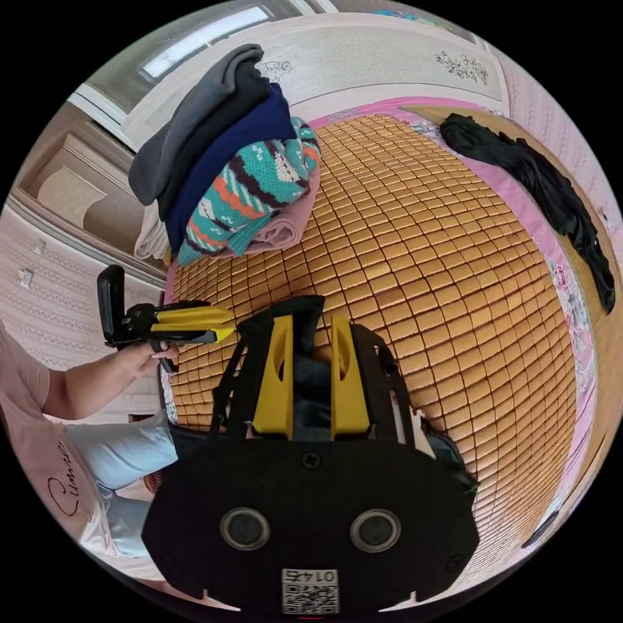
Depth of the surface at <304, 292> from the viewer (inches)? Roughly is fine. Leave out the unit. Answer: 12
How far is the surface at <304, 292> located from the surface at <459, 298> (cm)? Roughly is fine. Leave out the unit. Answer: 25
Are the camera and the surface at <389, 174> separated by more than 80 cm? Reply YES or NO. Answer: NO
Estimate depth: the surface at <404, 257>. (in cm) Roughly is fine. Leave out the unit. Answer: 26
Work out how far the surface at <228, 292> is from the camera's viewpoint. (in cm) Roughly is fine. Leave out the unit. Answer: 37
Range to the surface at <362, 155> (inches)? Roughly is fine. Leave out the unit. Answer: 14
